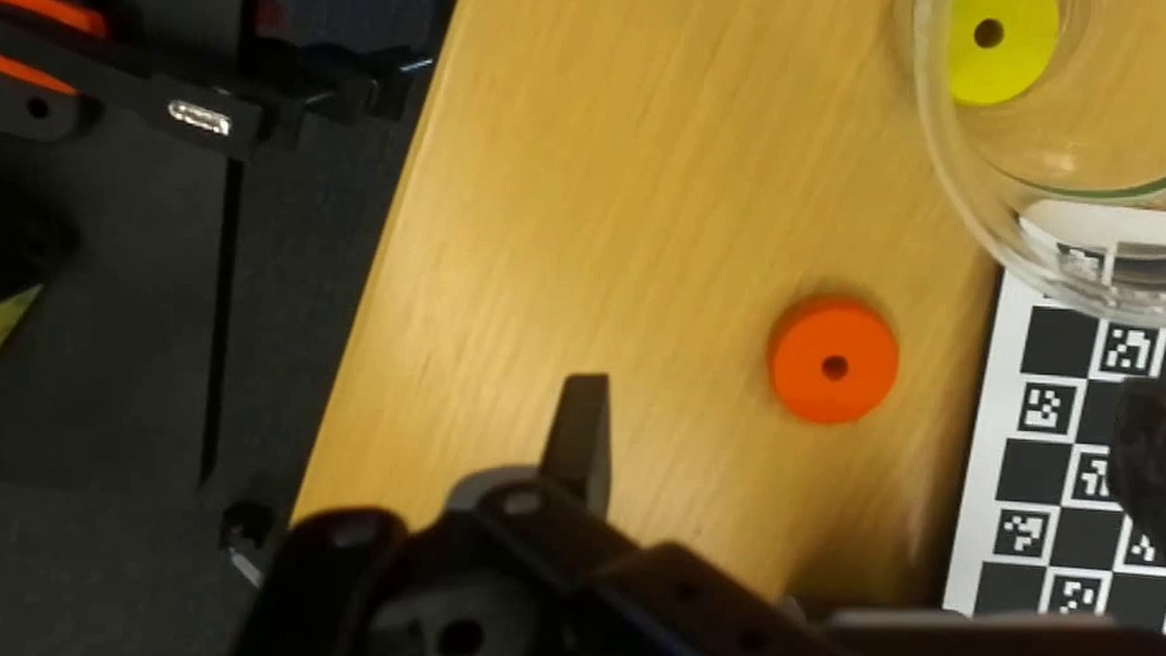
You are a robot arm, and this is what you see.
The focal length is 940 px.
[INFO] spatial distance the yellow coin at x=1005, y=3 to the orange disc at x=834, y=352: 0.102 m
[INFO] the orange disc at x=834, y=352 grip opening: 0.037 m
[INFO] lens-to-orange disc at x=834, y=352 distance: 0.264 m
[INFO] camera-to-yellow coin at x=1005, y=3 distance: 0.234 m
